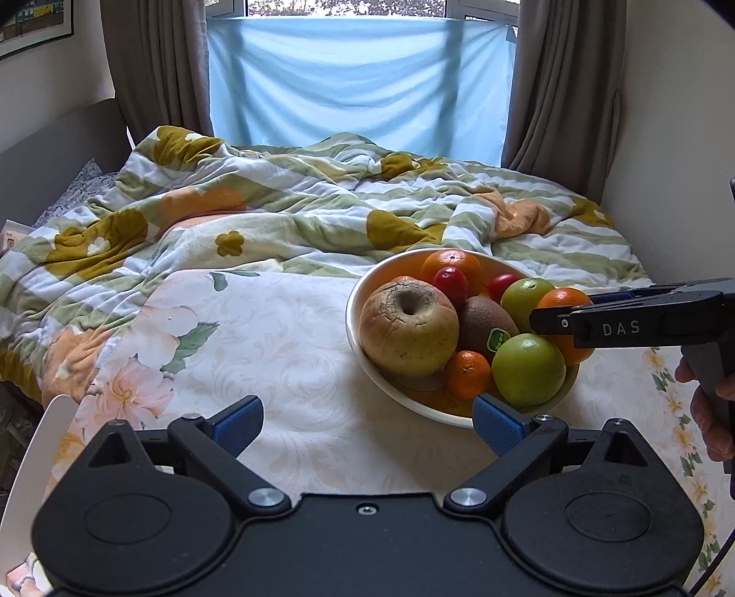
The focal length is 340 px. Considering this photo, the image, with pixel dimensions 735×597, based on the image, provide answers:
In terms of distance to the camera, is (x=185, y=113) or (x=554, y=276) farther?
(x=185, y=113)

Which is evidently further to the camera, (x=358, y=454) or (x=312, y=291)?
(x=312, y=291)

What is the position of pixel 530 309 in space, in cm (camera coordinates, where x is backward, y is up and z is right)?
(-26.0, 1.0, 13.4)

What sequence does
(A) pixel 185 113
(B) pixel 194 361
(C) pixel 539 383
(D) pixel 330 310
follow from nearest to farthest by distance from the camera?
(C) pixel 539 383
(B) pixel 194 361
(D) pixel 330 310
(A) pixel 185 113

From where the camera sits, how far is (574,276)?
67.3 cm

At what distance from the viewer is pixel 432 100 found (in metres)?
1.205

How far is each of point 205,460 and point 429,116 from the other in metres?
1.523

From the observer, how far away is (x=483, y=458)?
8.56 inches

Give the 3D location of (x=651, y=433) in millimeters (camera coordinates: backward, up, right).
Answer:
(-219, -102, 259)

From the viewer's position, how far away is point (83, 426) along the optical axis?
0.209 metres

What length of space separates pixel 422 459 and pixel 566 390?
117mm

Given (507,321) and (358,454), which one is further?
(507,321)

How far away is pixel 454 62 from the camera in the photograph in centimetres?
107.2

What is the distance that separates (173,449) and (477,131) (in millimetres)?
1574

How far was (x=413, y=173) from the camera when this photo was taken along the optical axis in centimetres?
99.0

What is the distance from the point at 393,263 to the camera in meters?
0.323

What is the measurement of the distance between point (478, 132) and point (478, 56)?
355 mm

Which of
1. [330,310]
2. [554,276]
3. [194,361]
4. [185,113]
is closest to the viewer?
[194,361]

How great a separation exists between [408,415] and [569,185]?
4.685 feet

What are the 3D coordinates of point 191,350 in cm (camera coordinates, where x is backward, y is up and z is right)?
(-28.1, -2.7, -15.9)

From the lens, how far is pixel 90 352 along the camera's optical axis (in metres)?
0.505

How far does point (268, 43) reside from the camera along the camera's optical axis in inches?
41.04

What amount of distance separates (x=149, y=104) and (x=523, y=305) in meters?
1.601
